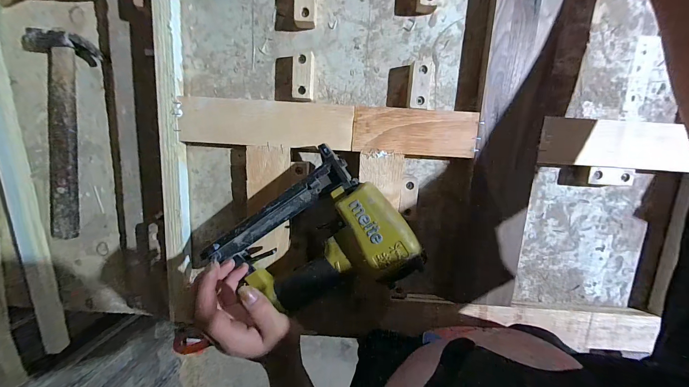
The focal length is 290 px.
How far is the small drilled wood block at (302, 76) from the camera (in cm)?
33.0
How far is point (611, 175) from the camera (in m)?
0.331
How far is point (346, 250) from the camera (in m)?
0.289
